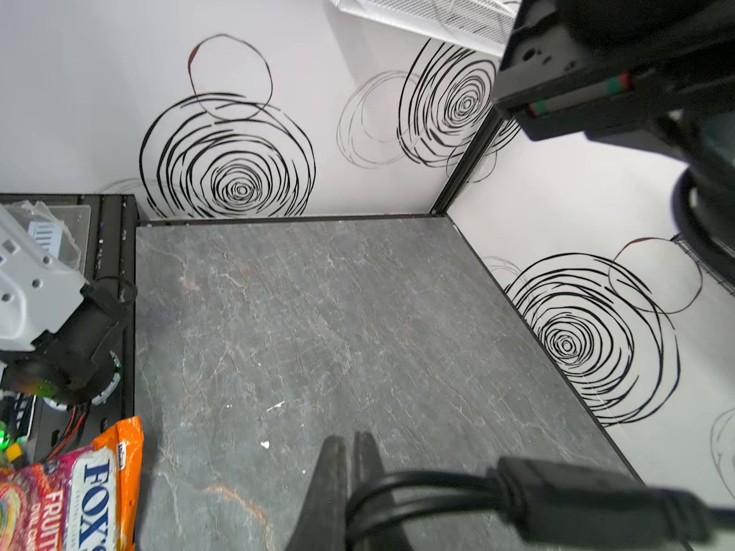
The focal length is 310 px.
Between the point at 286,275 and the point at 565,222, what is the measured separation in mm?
569

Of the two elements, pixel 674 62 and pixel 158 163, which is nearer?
pixel 674 62

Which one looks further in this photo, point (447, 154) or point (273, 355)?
point (447, 154)

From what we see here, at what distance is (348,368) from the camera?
0.47m

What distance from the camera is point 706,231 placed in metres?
0.12

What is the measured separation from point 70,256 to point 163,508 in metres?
0.34

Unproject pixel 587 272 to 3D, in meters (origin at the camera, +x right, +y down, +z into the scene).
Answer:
(0.427, -0.005, 0.634)

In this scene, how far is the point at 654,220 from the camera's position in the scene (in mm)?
545

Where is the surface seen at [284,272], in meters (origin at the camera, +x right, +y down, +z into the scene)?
(-0.149, -0.005, 0.538)

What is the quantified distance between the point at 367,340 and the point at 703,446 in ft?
1.77

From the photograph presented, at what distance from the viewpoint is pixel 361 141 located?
637 millimetres

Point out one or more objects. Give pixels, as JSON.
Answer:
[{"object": "cable", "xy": [440, 476]}]

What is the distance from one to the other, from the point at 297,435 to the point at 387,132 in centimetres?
55.4

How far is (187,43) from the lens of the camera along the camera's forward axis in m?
0.40

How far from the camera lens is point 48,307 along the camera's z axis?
0.23 m

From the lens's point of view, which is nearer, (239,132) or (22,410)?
(22,410)

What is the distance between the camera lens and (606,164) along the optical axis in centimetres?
59.1

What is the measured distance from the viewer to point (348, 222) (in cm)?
68.4
